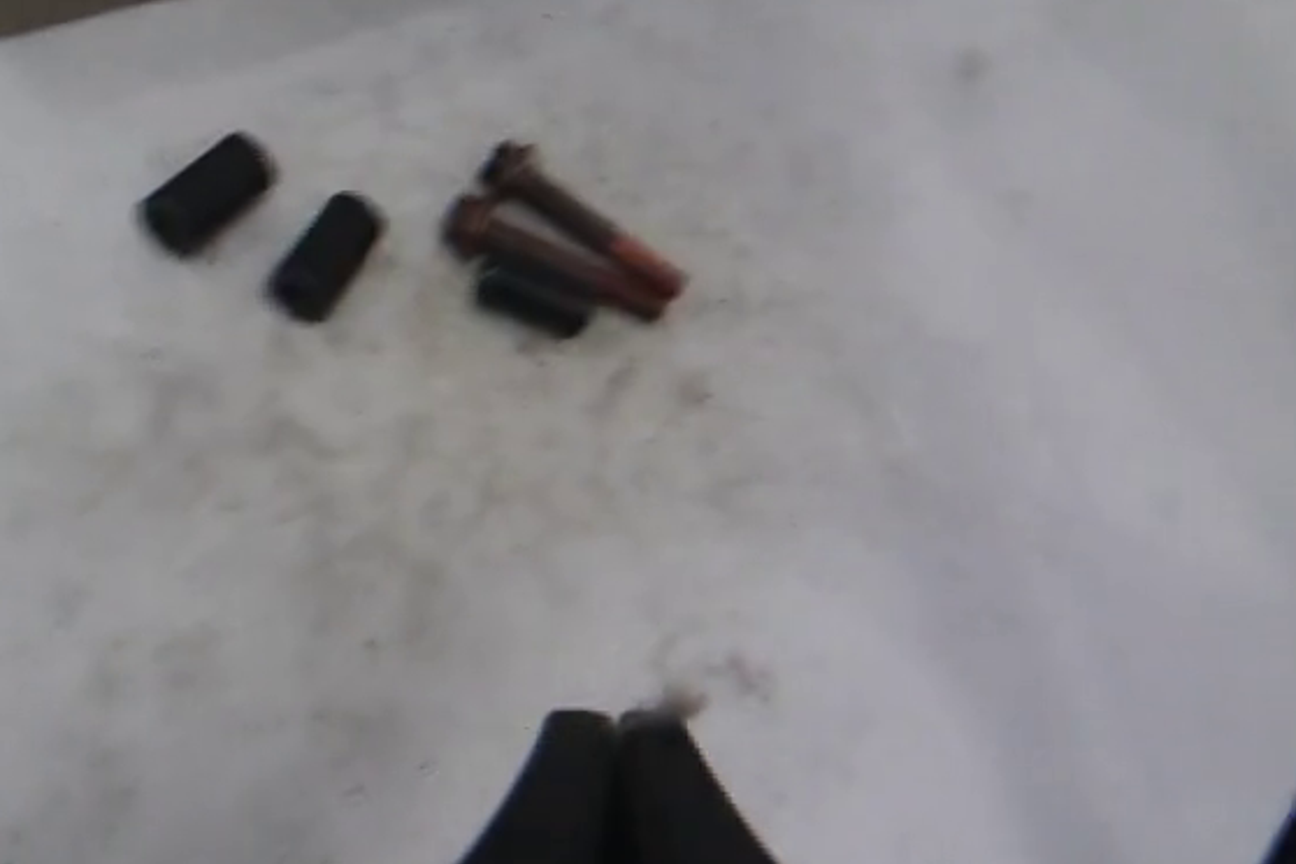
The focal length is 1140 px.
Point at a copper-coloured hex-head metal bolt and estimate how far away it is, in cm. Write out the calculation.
Pixel: (512, 170)
Opposite edges: (492, 156), (687, 278)
Size in pixels = sqrt((687 - 492)**2 + (278 - 156)**2) = 230 px
Real size ~ 7.2 cm
Distance from the camera = focal length * real size / size in pixels = 1140 * 7.2 / 230 = 35.7 cm
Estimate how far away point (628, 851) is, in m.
0.096
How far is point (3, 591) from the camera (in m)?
0.262
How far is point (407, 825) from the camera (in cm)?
27.6
